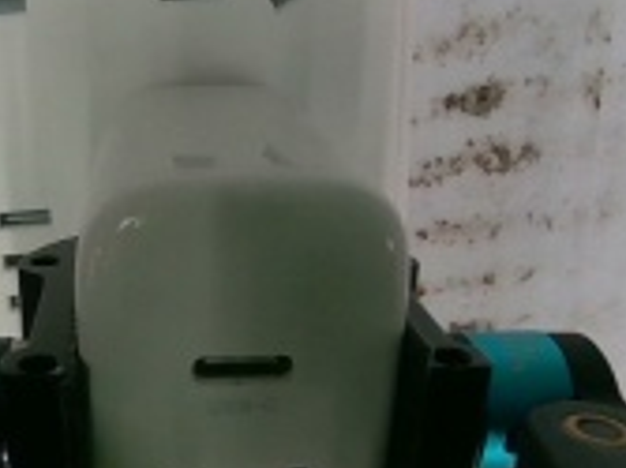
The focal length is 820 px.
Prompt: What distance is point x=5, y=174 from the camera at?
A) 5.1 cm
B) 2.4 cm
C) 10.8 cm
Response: C

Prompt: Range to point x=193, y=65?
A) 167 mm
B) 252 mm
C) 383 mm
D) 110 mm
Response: D

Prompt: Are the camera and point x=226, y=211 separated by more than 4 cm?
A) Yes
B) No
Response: A

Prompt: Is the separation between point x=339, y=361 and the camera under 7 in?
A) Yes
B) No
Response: A

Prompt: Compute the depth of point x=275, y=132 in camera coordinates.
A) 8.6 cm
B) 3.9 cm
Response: A

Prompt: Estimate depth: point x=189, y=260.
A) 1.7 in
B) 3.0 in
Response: B

